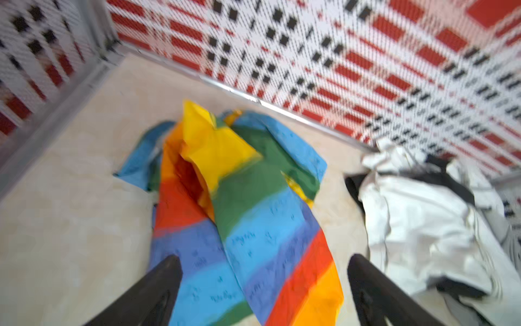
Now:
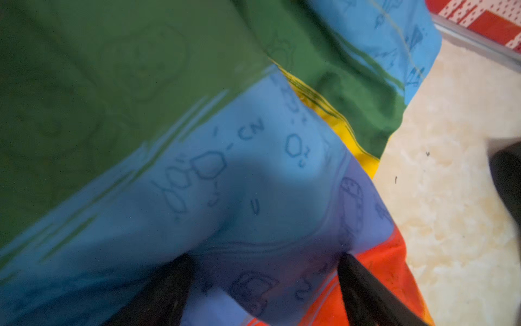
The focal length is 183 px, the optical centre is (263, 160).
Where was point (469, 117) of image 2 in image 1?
[334, 163]
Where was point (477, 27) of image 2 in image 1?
[338, 128]
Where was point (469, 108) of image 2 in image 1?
[334, 160]
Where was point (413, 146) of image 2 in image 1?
hidden
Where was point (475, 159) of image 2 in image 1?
[338, 180]
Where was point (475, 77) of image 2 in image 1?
[335, 148]
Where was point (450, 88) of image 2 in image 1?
[325, 151]
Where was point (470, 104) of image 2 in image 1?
[334, 158]
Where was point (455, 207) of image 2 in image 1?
[332, 200]
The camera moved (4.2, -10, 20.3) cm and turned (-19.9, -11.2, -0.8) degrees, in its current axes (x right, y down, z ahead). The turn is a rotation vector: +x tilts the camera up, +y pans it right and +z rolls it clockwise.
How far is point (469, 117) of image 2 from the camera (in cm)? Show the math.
Match in image 1: (334, 163)
Lens distortion: small
With the camera's turn undone = (334, 163) rotated by (19.9, 11.2, 0.8) degrees = (386, 95)
Parallax in x = 386 - 469 = -83 px
Pixels from centre = 386 - 263 = 123 px
Depth = (focal length * move right - pixels from centre * move ahead) / parallax = (183 * 4.2 - 123 * 20.3) / (-83) = (768.6 - 2496.9) / (-83) = -1728.3 / (-83) = 20.8 cm
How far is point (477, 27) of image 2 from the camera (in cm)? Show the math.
Match in image 1: (338, 128)
Lens distortion: small, but non-square pixels can throw off triangulation
Estimated depth ≈ 25.4 cm
